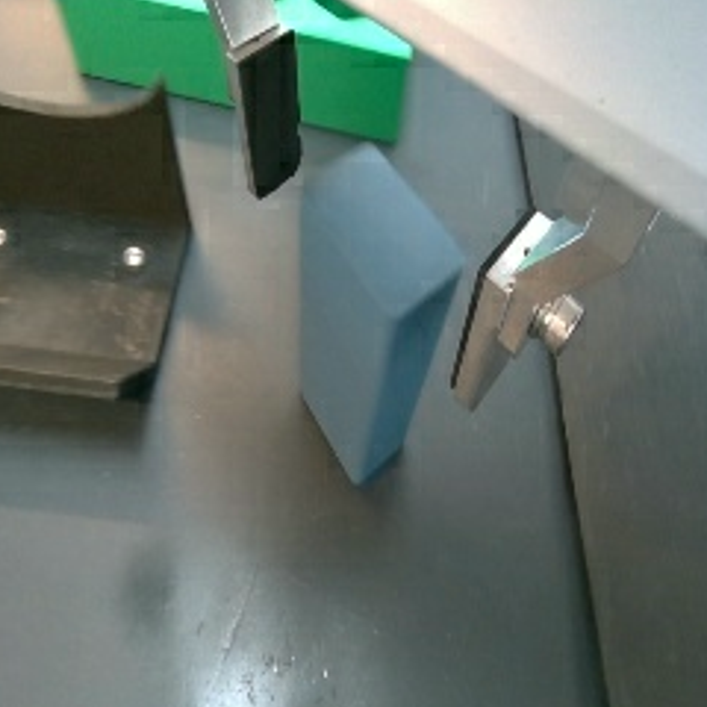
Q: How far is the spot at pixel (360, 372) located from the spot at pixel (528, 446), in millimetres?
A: Approximately 116 mm
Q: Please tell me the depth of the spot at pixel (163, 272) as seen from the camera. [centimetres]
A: Approximately 25 cm
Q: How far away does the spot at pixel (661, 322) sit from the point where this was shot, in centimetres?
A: Approximately 21 cm
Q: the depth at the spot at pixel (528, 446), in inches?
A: Approximately 9 in
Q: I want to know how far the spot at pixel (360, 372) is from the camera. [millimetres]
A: Approximately 161 mm
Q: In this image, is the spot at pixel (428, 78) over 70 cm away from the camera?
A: No
